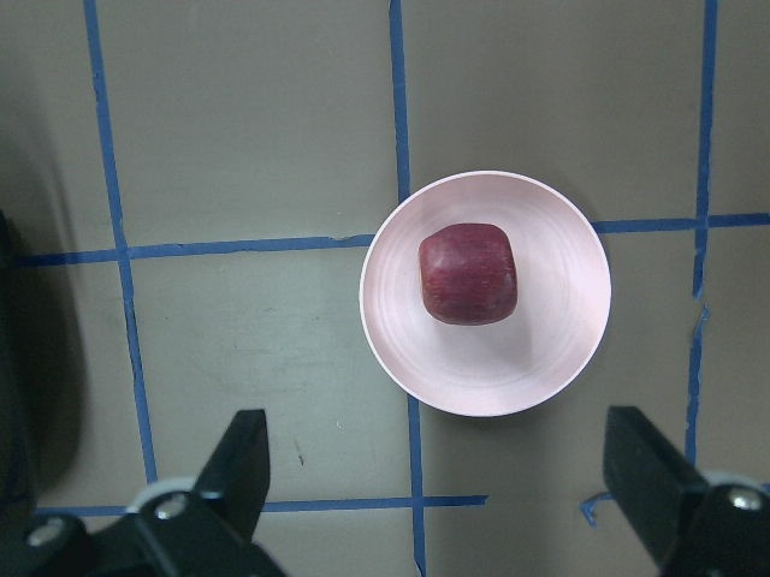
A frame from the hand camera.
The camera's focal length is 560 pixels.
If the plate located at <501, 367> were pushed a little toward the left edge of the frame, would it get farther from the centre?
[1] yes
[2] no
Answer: 2
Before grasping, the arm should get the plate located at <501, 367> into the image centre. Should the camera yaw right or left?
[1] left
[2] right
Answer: 2
